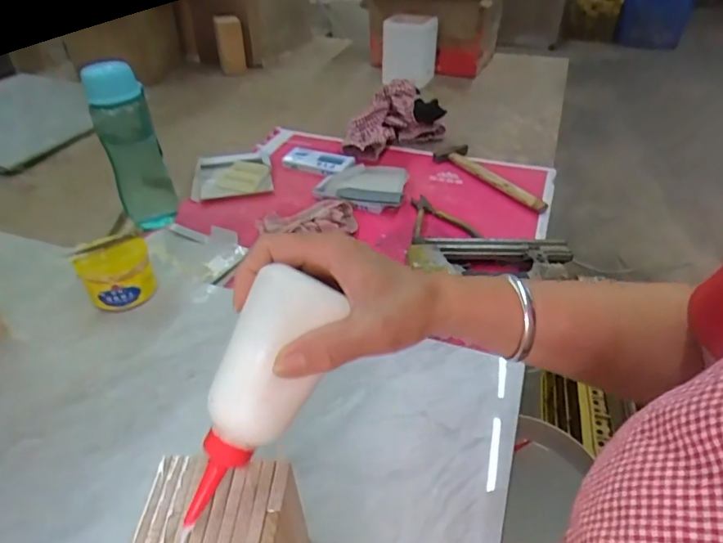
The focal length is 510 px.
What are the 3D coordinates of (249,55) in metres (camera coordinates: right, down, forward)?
(-0.347, -0.667, 1.561)

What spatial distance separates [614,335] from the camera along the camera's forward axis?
0.339 metres

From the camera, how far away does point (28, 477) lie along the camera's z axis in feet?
1.418

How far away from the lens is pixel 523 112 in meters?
1.179

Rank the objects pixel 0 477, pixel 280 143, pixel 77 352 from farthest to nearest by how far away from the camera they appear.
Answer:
1. pixel 280 143
2. pixel 77 352
3. pixel 0 477

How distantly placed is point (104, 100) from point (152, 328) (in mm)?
341

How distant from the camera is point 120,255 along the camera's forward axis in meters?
0.573

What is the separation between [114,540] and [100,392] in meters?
0.157

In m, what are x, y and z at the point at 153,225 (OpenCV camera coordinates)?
(-0.330, -0.073, 0.803)

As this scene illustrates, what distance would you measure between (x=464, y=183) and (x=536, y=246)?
0.768 feet

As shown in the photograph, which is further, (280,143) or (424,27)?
(424,27)

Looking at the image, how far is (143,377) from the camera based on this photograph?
52.1 centimetres

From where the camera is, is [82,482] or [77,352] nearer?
[82,482]

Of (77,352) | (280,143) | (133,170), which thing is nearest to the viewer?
(77,352)

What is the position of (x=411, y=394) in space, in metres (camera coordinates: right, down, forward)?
(0.050, 0.123, 0.506)

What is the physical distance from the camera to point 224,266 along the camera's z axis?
2.305ft

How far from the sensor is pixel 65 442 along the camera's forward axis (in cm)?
45.6

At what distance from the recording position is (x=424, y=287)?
1.031ft

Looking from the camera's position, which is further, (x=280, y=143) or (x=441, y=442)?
(x=280, y=143)

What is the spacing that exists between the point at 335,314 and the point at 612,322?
193 mm

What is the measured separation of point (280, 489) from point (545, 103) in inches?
46.29

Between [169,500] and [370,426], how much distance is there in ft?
0.695

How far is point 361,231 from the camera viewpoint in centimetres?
75.7
